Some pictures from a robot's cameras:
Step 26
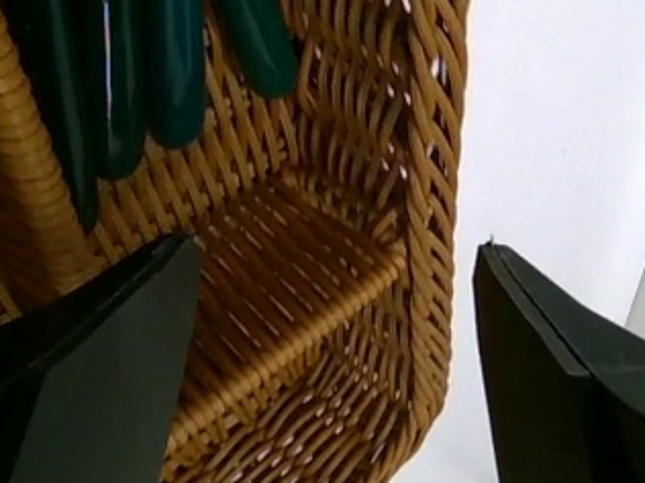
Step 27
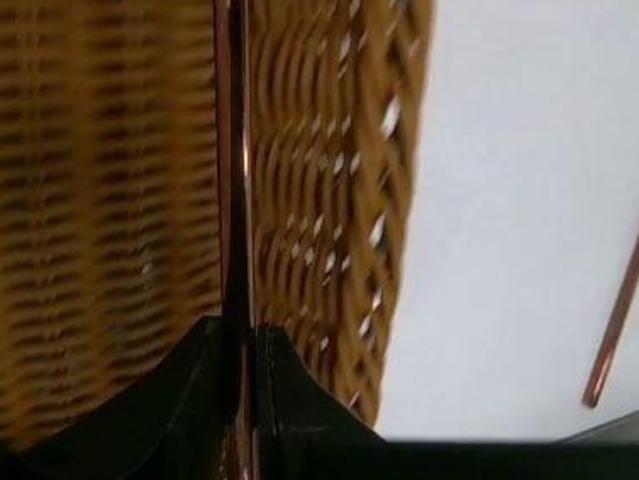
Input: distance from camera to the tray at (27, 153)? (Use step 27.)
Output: 168 mm
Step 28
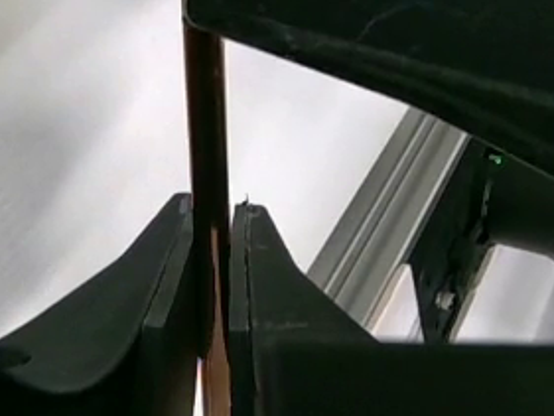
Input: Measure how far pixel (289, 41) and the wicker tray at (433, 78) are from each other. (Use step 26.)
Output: 42 mm
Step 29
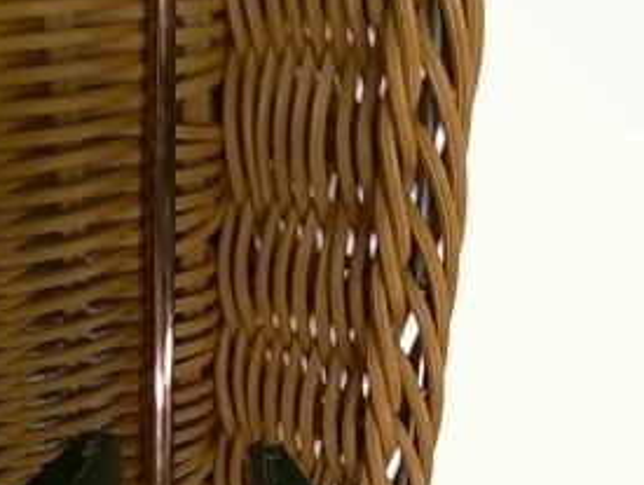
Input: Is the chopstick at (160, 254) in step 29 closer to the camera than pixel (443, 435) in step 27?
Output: yes
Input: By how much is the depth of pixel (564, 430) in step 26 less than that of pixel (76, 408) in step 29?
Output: 112 mm
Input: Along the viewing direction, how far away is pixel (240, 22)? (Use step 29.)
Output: 183 mm
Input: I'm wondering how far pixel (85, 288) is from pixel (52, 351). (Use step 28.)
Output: 22 mm
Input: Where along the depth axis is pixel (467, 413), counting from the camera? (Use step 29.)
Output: 288 mm
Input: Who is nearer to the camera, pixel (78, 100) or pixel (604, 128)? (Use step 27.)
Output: pixel (78, 100)
